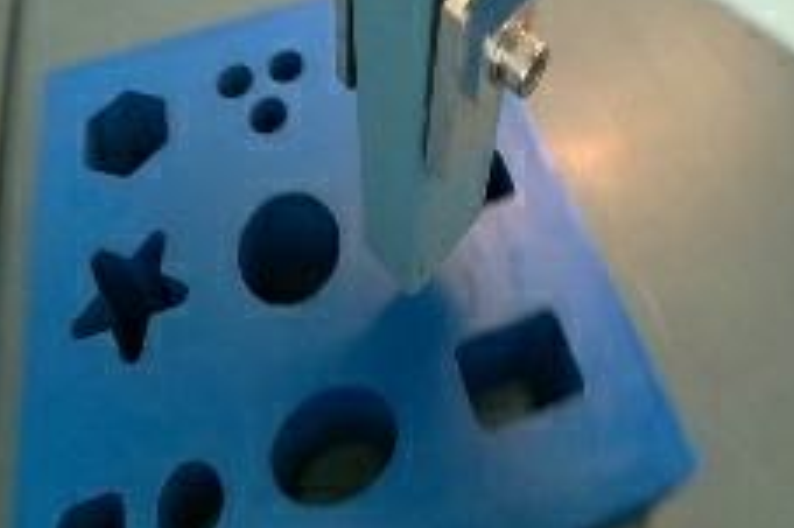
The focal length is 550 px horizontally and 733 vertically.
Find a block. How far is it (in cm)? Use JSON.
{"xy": [239, 431], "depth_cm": 19.6}
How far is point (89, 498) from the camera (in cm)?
18.7
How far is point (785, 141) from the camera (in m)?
0.318
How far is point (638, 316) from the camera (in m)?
0.270
